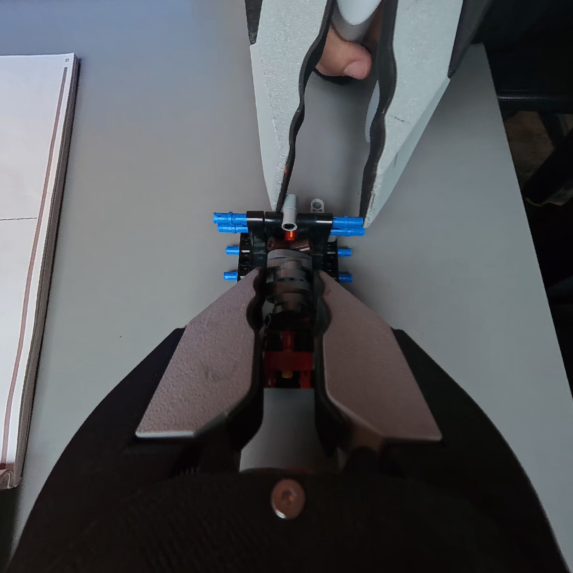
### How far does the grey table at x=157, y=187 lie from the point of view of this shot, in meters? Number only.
0.185

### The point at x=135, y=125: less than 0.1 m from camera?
nope

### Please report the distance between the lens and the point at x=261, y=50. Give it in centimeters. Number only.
11.7

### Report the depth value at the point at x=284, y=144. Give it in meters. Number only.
0.124

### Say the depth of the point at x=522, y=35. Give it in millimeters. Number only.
229

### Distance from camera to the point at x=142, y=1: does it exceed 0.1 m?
yep

